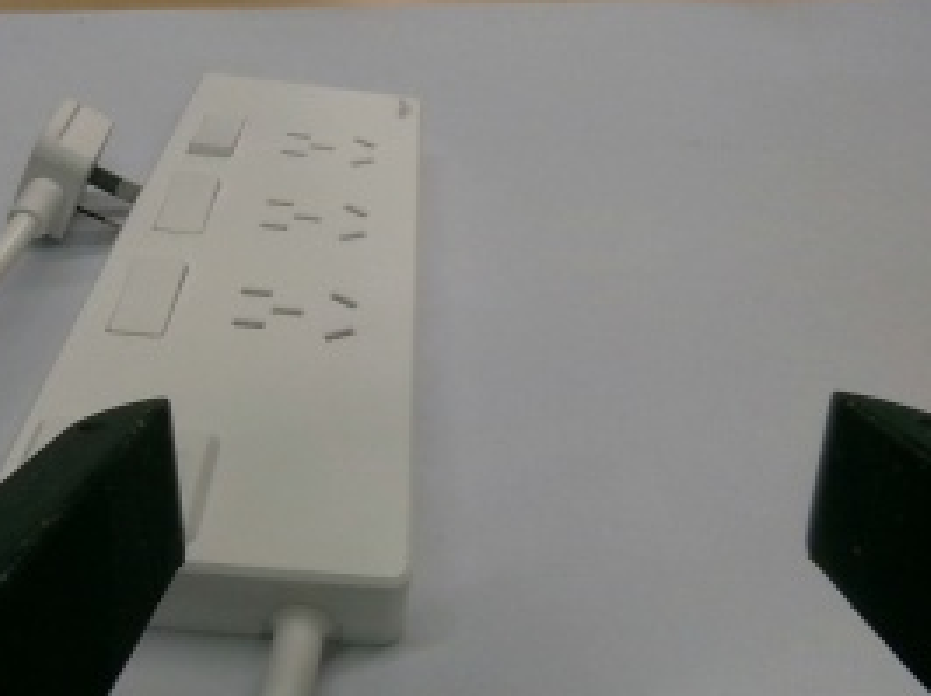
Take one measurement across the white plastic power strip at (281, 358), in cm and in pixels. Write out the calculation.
Actual size ≈ 8.4 cm
Opposite edges: (66, 342), (412, 369)
Size in pixels = √((412 − 66)² + (369 − 342)²) = 347 px
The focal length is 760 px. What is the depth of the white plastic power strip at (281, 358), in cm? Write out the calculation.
Distance = focal length × actual size ÷ size in pixels = 760 × 8.4 ÷ 347 = 18.4 cm
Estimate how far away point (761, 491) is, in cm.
21.2
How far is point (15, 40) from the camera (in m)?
0.345
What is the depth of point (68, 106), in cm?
24.0
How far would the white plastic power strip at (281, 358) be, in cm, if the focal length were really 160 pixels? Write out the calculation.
Distance = focal length × actual size ÷ size in pixels = 160 × 8.4 ÷ 347 = 3.9 cm
